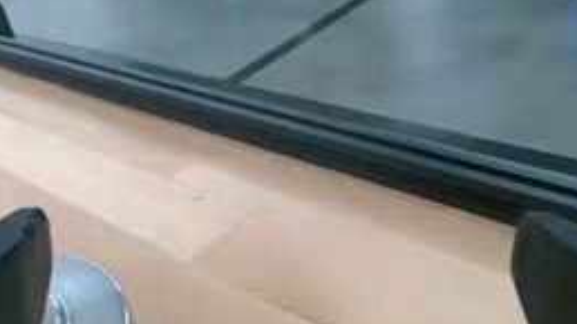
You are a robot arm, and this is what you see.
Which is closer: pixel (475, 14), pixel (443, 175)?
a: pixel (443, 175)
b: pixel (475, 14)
a

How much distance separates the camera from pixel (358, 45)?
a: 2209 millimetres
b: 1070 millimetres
a

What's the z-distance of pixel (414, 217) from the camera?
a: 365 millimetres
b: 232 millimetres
a

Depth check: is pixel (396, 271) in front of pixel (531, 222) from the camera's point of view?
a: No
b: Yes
a

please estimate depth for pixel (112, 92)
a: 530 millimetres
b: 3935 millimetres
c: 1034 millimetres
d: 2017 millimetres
a

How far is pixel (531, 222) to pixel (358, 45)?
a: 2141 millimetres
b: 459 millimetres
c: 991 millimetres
a

